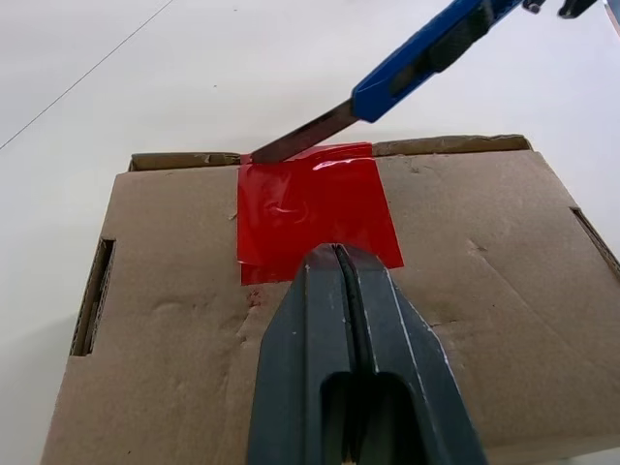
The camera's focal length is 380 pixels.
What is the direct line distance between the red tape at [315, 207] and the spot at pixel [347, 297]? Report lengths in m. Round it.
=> The distance is about 0.05 m.
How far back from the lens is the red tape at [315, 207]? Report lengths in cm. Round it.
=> 12 cm, roughly.
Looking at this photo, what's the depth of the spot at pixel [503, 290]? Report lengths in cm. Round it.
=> 10 cm from the camera.
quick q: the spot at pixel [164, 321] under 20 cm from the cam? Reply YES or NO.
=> YES
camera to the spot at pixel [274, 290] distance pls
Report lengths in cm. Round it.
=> Somewhere near 10 cm.
